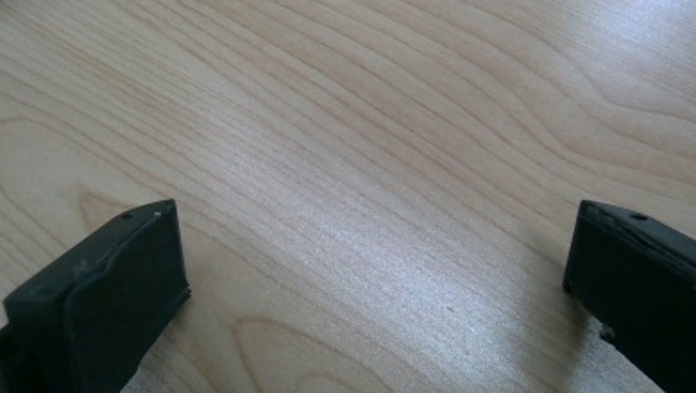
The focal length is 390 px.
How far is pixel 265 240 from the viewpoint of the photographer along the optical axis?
4.00 inches

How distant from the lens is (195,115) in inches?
4.65

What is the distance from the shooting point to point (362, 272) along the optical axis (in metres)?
0.099

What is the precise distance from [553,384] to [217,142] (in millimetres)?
106

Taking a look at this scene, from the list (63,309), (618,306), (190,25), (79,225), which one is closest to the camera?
(63,309)

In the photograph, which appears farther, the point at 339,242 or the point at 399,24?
the point at 399,24

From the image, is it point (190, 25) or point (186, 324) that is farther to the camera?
point (190, 25)

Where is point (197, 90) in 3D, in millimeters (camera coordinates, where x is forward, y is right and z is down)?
(123, -48, -34)

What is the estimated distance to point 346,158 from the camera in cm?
11.3

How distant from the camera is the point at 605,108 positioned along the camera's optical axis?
12.2 cm

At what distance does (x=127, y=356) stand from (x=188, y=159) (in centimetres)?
6.1

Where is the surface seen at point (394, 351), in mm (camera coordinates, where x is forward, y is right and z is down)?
(91, 11, 36)

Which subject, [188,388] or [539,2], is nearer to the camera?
[188,388]

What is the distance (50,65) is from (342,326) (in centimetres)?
12.8

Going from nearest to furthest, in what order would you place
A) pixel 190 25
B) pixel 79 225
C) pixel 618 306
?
1. pixel 618 306
2. pixel 79 225
3. pixel 190 25

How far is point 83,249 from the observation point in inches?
2.45

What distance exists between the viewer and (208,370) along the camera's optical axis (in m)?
0.088

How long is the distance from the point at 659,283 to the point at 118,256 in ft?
0.287

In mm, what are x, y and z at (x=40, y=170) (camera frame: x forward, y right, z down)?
(109, -88, -7)

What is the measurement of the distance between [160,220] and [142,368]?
0.039 meters

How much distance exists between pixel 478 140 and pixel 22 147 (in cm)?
13.6

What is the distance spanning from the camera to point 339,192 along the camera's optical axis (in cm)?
10.8

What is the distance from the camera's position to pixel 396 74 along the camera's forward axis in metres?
0.126
